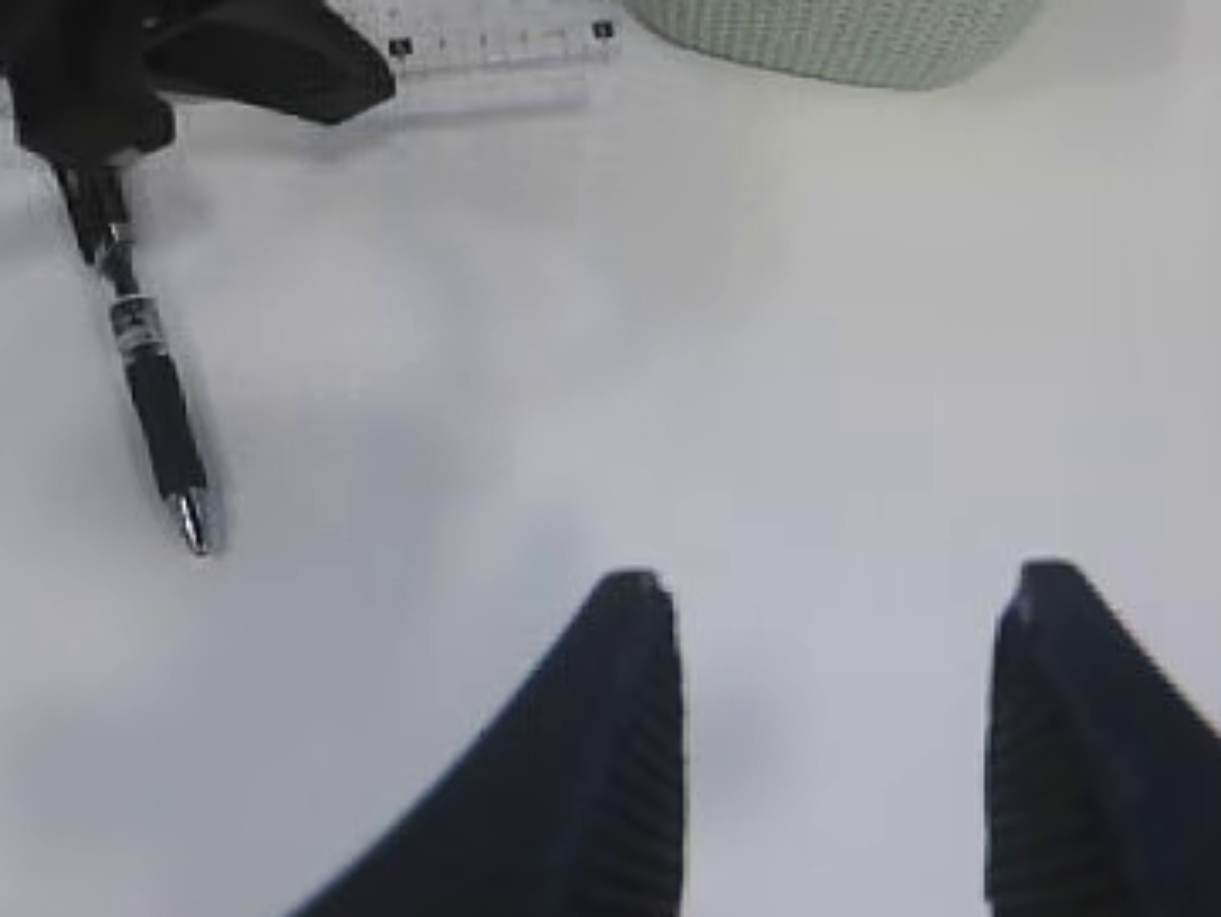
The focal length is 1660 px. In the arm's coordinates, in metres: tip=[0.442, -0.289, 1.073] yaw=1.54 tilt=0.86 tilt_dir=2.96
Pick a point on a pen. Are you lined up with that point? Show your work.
Pen: pixel (99, 211)
Where the gripper would land if it went straight down: (588, 902)
Error right in the image ≈ -0.136 m
Error up in the image ≈ 0.174 m
Image right, in the arm's axes = (cos(yaw), sin(yaw)) = (cos(1.54), sin(1.54)) = (0.031, 1.000)
Image up, in the arm's axes = (-sin(yaw), cos(yaw)) = (-1.000, 0.031)
Move = error right * image right + error up * image up = -0.136 * (0.031, 1.000) + 0.174 * (-1.000, 0.031) = (-0.178, -0.131) m
Goal = tip + move = (0.442, -0.289) + (-0.178, -0.131) = (0.264, -0.420) m
Distance to move = sqrt((-0.178)^2 + (-0.131)^2) = 0.221 m
Lined up (within 0.02 m)? 0.221 >= 0.02, so no
